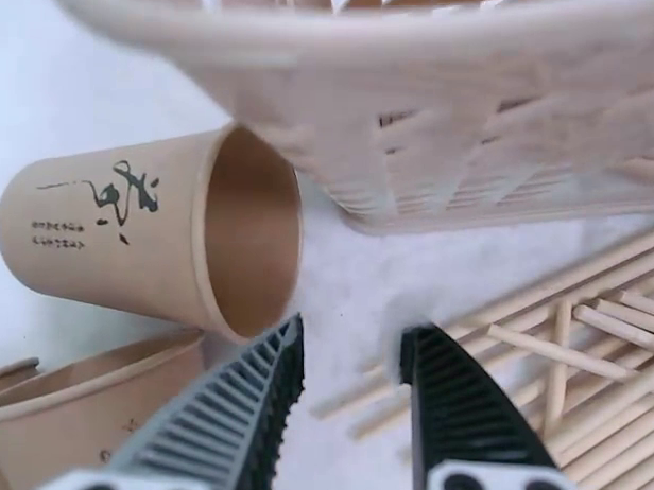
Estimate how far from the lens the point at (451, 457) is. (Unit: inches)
around 3.2 inches
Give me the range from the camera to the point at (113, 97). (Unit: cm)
around 21.6 centimeters
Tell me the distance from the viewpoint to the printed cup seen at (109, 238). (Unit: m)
around 0.140 meters
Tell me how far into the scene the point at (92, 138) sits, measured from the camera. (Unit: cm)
around 21.6 centimeters
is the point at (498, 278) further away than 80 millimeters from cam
yep
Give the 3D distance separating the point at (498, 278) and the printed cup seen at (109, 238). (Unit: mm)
around 135 millimeters
